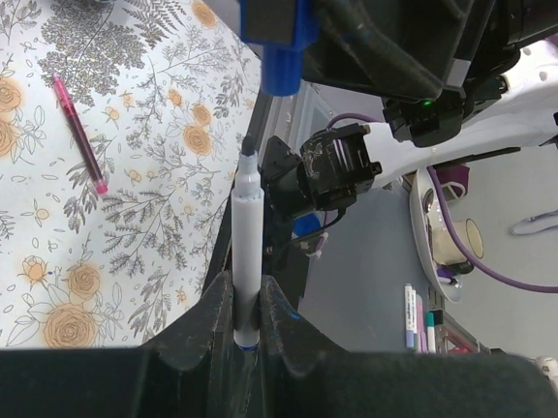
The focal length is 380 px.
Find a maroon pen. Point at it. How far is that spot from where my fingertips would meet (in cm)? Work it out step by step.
Where the fingertips would meet: at (246, 281), depth ~ 14.9 cm
Maroon pen: at (78, 135), depth ~ 34.7 cm
Ahead = object depth - fingertip depth = 34.7 - 14.9 = 19.8 cm
Right of the fingertips ~ -15.6 cm
Down from the fingertips ~ -11.0 cm
Distance = sqrt(ahead**2 + right**2 + down**2) = sqrt(19.8**2 + (-15.6)**2 + (-11.0)**2) = 27.5 cm
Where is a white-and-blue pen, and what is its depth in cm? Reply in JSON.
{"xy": [245, 233], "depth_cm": 10.6}
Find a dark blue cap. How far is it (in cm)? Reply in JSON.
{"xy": [279, 63], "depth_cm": 7.7}
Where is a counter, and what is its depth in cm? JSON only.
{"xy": [6, 243], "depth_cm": 28.7}
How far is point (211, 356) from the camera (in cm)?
7.4
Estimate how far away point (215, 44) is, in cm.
53.6
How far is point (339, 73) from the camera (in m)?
0.133
